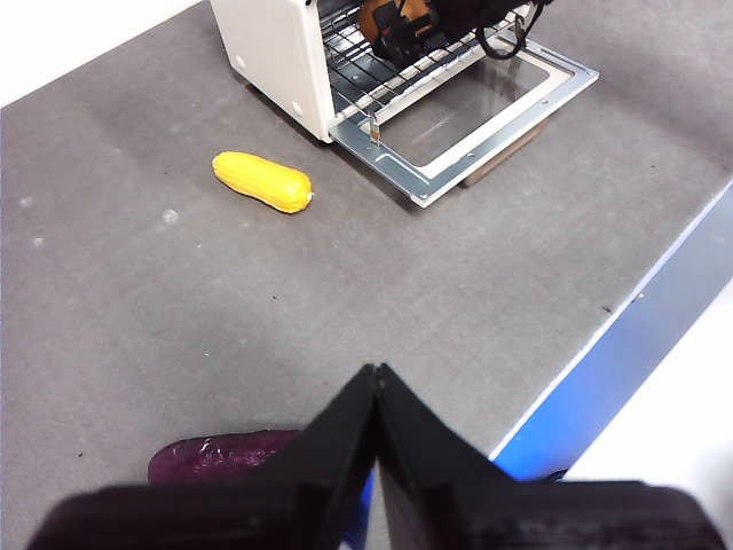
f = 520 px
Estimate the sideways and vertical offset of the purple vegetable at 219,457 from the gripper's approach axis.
Left by 12.2 centimeters, then down by 20.4 centimeters.
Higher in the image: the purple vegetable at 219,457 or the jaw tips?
The jaw tips.
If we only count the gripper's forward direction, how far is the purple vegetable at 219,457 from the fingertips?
22.6 centimeters.
